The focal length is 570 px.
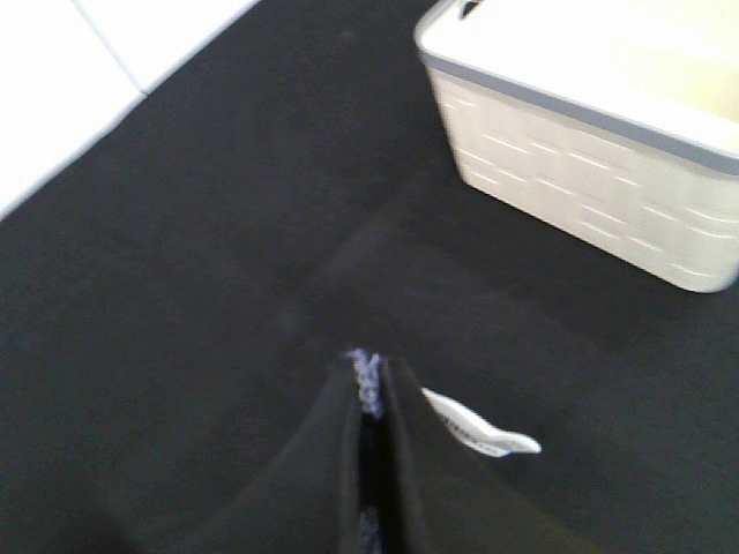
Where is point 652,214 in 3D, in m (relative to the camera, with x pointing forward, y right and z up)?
(0.488, 0.243, 0.032)

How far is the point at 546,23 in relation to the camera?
694mm

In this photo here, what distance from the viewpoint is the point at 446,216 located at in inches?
26.63

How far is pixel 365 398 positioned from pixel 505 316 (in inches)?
19.91

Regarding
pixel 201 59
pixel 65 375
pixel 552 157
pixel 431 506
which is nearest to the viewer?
pixel 431 506

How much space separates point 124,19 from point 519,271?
748 millimetres

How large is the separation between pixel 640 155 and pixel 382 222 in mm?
323

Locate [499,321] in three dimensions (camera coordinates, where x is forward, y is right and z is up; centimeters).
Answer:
(58.5, 13.5, -7.2)

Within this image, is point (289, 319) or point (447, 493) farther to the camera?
point (289, 319)

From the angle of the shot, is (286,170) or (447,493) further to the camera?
(286,170)

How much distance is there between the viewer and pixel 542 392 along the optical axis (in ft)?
1.75

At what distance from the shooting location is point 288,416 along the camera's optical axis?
0.59 metres

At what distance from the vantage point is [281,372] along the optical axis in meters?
0.62

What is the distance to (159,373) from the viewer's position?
2.199ft

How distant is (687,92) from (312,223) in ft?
1.50

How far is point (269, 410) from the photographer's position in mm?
603

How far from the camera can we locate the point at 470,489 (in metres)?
0.07
